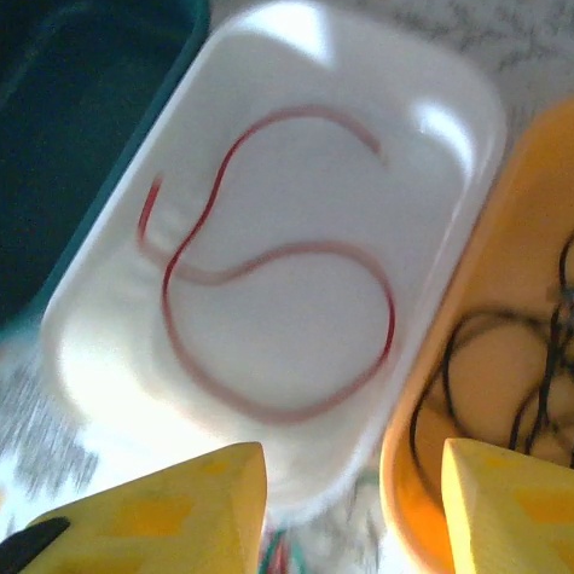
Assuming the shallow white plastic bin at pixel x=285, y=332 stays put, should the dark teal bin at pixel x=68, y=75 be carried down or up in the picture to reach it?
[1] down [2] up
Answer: 1
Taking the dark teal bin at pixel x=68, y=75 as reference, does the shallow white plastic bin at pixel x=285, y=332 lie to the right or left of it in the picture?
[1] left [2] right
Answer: 2
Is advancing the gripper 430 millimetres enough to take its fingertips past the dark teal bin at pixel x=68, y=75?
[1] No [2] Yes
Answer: 2
